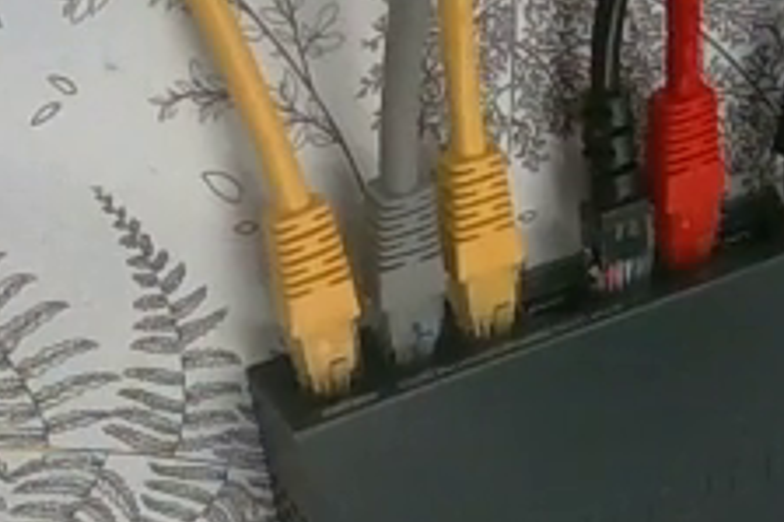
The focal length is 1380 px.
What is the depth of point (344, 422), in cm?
24.1
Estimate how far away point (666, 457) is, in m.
0.274
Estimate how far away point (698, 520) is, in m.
0.287
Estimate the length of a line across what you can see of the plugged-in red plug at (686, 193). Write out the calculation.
Physical size ≈ 3.5 cm
Opposite edges: (679, 87), (691, 265)
Size in the image = √((691 − 679)² + (265 − 87)²) = 178 px
